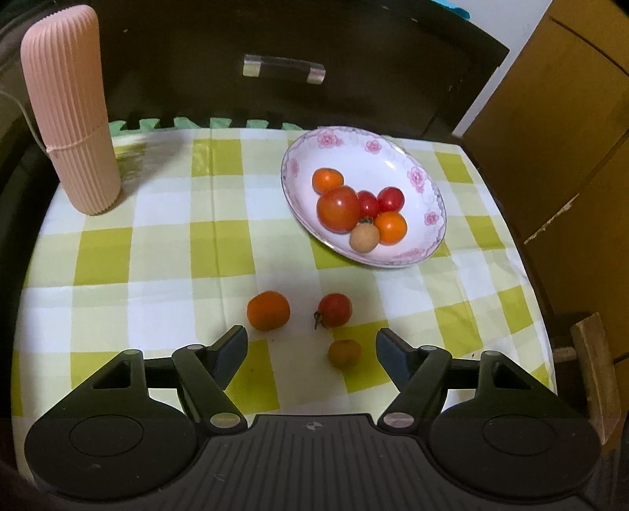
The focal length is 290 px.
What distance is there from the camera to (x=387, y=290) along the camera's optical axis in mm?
277

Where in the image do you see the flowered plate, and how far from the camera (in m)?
(393,157), 0.334 m

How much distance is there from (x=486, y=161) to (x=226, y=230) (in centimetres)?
88.6

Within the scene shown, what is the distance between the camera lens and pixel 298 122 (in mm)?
351

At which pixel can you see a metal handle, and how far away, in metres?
(284,70), 0.264 metres

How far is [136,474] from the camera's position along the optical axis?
38mm

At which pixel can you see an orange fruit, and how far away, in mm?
[268, 311], 211 mm

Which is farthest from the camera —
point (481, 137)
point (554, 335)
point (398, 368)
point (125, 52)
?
point (481, 137)

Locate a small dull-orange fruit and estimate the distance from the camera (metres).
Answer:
[345,353], 0.221 metres

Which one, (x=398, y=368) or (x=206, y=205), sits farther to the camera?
(x=206, y=205)

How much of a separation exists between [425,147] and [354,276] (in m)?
0.26

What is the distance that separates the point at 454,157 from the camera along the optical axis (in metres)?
0.40

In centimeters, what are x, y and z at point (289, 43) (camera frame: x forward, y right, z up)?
(24.9, -2.6, 23.9)

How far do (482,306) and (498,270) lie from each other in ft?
0.22

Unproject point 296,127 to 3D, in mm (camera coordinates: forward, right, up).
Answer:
(349, -23, 178)

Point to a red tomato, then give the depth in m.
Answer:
[334, 311], 0.232 m

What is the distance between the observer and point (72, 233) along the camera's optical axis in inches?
8.13

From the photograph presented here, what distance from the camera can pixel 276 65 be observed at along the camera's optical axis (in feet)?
0.84

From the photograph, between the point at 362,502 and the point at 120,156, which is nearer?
the point at 362,502

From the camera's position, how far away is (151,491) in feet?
0.12

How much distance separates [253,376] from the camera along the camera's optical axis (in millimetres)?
209

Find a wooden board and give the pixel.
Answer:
(590,370)

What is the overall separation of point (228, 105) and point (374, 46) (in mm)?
186
